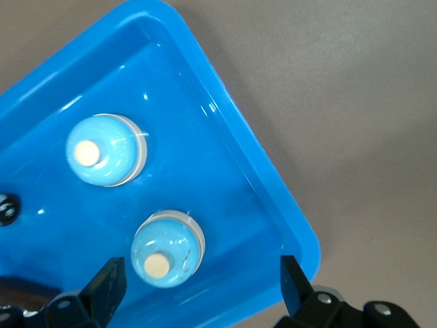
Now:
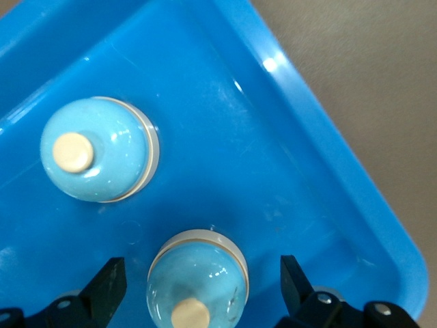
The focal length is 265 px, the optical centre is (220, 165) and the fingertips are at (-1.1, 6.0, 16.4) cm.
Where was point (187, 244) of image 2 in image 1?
[161, 220]
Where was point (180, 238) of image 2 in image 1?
[158, 215]
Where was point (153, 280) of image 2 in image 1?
[136, 241]
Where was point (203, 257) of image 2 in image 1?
[171, 229]
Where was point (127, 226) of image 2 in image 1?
[123, 204]
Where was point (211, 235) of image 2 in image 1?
[178, 214]
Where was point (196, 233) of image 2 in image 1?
[168, 212]
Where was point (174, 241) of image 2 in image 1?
[154, 217]
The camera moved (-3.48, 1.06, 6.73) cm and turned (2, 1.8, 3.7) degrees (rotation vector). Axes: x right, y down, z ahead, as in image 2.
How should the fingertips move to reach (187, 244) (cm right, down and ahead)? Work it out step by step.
In image 1: (161, 220)
Lens distortion: small
Without the rotation = (161, 220) rotated by (-2, -1.8, -3.7) degrees = (156, 234)
Disparity in x = 156 − 187 = -31 px
Pixels from centre = 156 − 220 = -64 px
Depth = (focal length × move right − pixels from centre × move ahead) / disparity = (265 × (-3.48) − (-64) × 6.73) / (-31) = (-922.2 − (-430.72)) / (-31) = -491.48 / (-31) = 15.9 cm
Right of the camera = (x − centre x) × depth / focal length = (187 − 220) × 15.9 / 265 = -2.0 cm
Down from the camera = (y − centre y) × depth / focal length = (244 − 165) × 15.9 / 265 = 4.7 cm
From the fingertips = (right, down, depth) − fingertips = (-2.0, 4.7, 15.9) − (-1.1, 6.0, 16.4) = (-0.9, -1.3, -0.5) cm
Would the fingertips close on that exact spot? maybe
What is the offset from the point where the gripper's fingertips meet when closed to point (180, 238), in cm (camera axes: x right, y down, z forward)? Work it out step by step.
In image 1: (158, 215)
Lens distortion: small
Without the rotation = (158, 215) rotated by (-2, -1.8, -3.7) degrees = (152, 229)
Disparity in x = 152 − 180 = -28 px
Pixels from centre = 152 − 220 = -68 px
Depth = (focal length × move right − pixels from centre × move ahead) / disparity = (265 × (-3.48) − (-68) × 6.73) / (-28) = (-922.2 − (-457.64)) / (-28) = -464.56 / (-28) = 16.6 cm
Right of the camera = (x − centre x) × depth / focal length = (180 − 220) × 16.6 / 265 = -2.5 cm
Down from the camera = (y − centre y) × depth / focal length = (238 − 165) × 16.6 / 265 = 4.6 cm
From the fingertips = (right, down, depth) − fingertips = (-2.5, 4.6, 16.6) − (-1.1, 6.0, 16.4) = (-1.4, -1.4, 0.2) cm
Would the fingertips close on that exact spot? maybe
